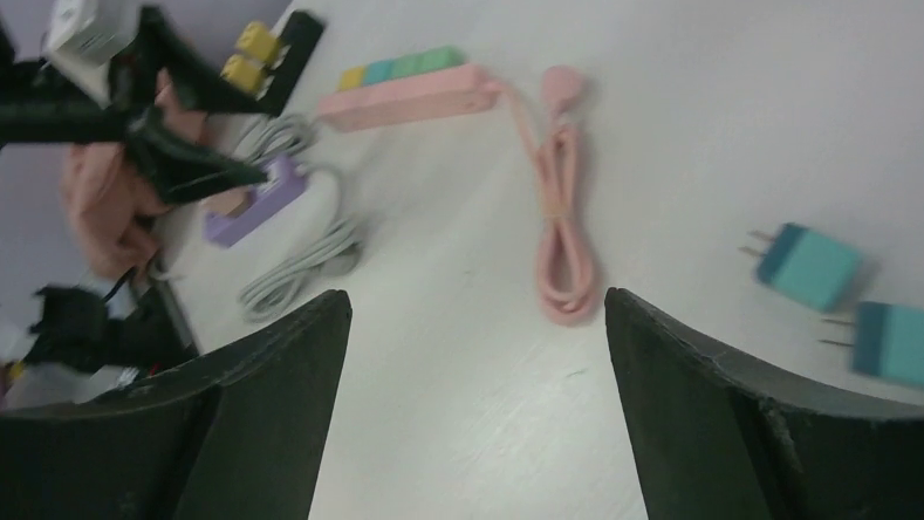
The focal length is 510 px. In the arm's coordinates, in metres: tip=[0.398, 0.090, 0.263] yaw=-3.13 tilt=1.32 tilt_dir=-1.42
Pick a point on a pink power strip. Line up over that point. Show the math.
Pink power strip: pixel (452, 91)
Spot straight below the gripper: (649, 386)
Error right in the picture ~ -0.142 m
Error up in the picture ~ 0.280 m
Picture right, in the arm's axes = (cos(yaw), sin(yaw)) = (cos(-3.13), sin(-3.13)) = (-1.000, -0.012)
Picture up, in the arm's axes = (-sin(yaw), cos(yaw)) = (0.012, -1.000)
Move = error right * picture right + error up * picture up = -0.142 * (-1.000, -0.012) + 0.280 * (0.012, -1.000) = (0.145, -0.278) m
Target = tip + move = (0.398, 0.090) + (0.145, -0.278) = (0.543, -0.188) m
Distance to move = sqrt(0.145**2 + (-0.278)**2) = 0.314 m
Lined up before moving (within 0.02 m)? 0.314 >= 0.02, so no
